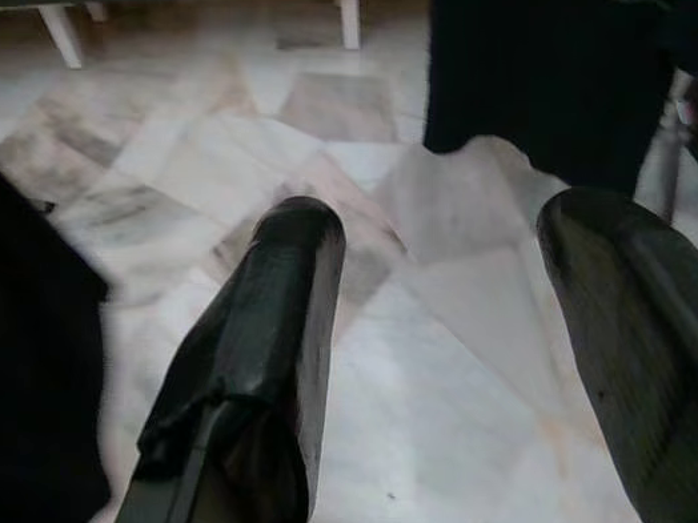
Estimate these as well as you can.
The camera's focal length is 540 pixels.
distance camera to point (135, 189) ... 1.11 m
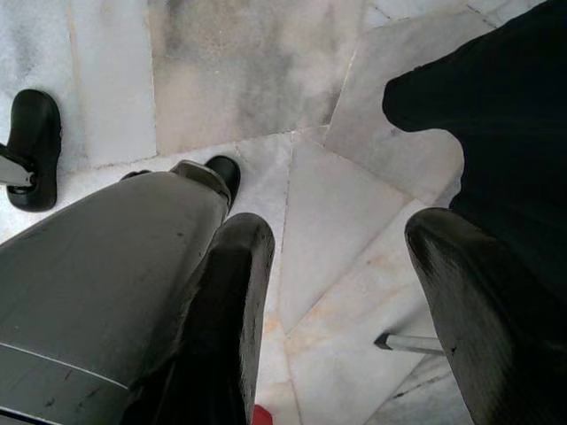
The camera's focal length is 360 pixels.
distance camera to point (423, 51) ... 0.59 m
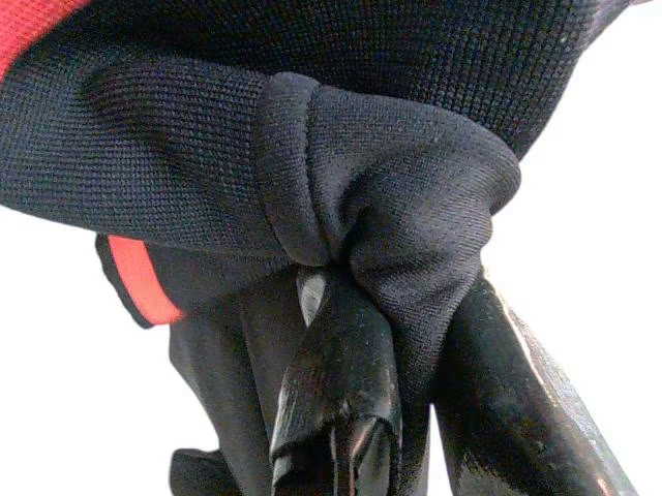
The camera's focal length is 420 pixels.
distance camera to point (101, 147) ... 0.08 m
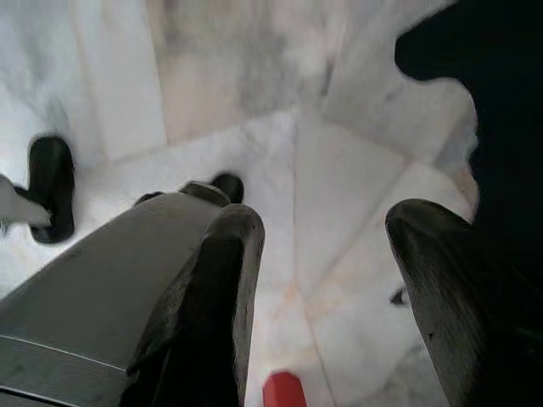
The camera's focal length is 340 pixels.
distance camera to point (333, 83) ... 0.59 m
